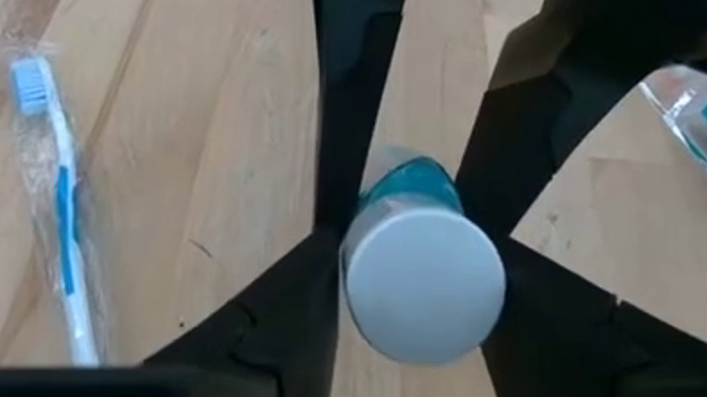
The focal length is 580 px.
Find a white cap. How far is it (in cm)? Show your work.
Position in the image: (422, 257)
Edges: (344, 279), (503, 290)
Apparent size = √((503 - 344)² + (290 - 279)²) = 159 px
True size ≈ 2.4 cm
Distance from the camera = focal length · true size / apparent size = 580 · 2.4 / 159 = 8.8 cm
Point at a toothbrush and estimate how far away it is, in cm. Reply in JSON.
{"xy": [34, 85], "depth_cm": 26.4}
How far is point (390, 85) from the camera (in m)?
0.304
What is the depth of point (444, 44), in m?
0.328
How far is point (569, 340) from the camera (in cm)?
6.7
